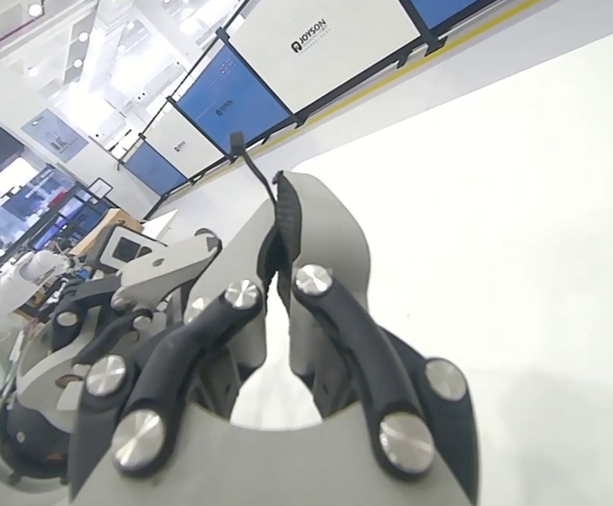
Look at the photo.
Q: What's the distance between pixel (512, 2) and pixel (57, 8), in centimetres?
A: I get 655.9 centimetres.
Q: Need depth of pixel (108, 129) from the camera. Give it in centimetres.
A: That's 535.7 centimetres.
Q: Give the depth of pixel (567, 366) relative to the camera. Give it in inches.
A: Approximately 8.1 inches.
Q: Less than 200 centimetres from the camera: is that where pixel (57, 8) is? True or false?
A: false
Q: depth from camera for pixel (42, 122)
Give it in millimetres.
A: About 4416 millimetres from the camera.
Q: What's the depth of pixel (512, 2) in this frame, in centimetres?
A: Its depth is about 178.6 centimetres.
